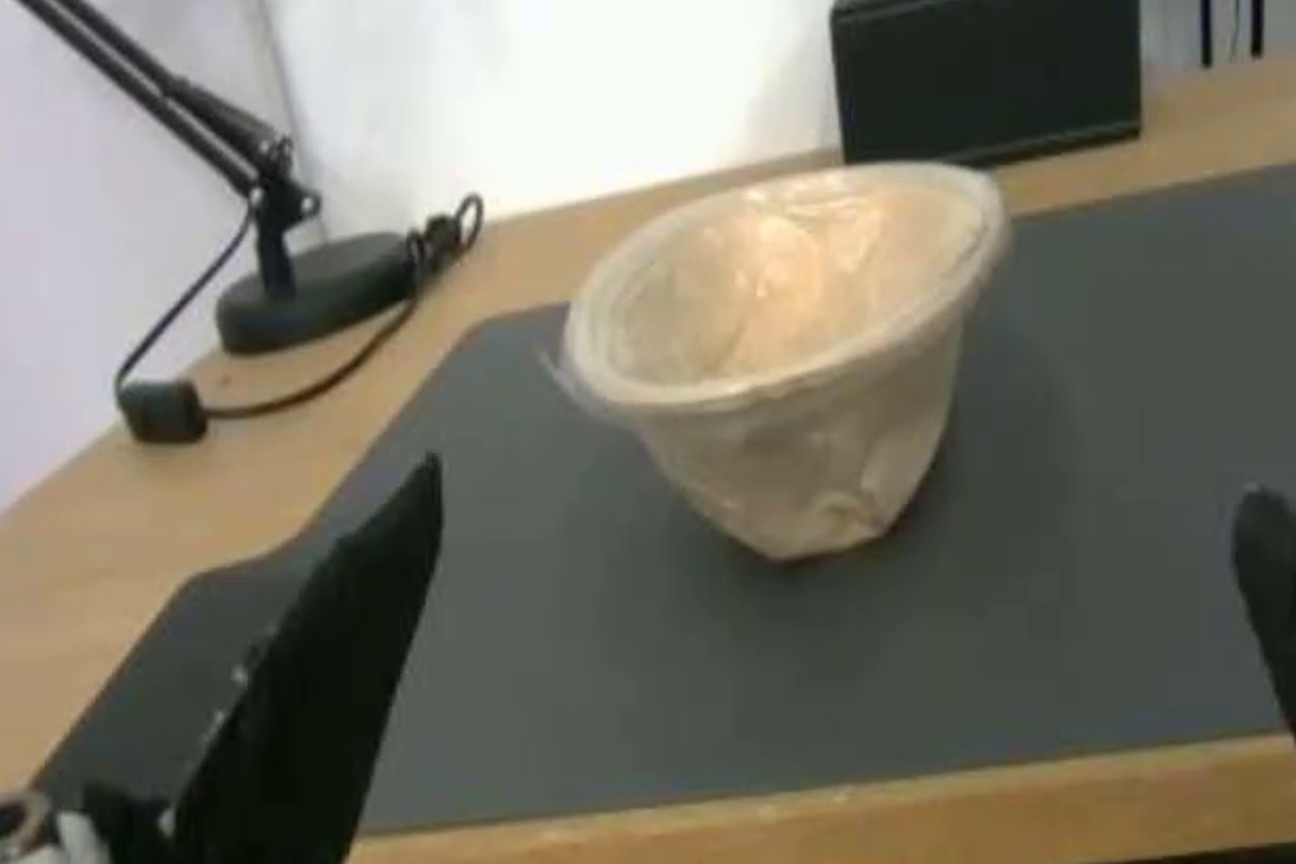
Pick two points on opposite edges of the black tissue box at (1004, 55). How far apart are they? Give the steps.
Physical span: about 19.5 cm
Edge pixels: (837, 87), (1139, 30)
Apparent span = sqrt((1139 - 837)^2 + (87 - 30)^2) = 307 px
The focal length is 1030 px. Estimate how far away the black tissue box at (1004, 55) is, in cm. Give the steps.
Depth = focal length * physical span / apparent span = 1030 * 19.5 / 307 = 65.4 cm
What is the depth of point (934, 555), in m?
0.342
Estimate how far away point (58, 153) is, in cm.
89.4
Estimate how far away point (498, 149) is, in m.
0.880
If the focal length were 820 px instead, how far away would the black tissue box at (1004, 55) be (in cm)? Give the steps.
Depth = focal length * physical span / apparent span = 820 * 19.5 / 307 = 52.1 cm
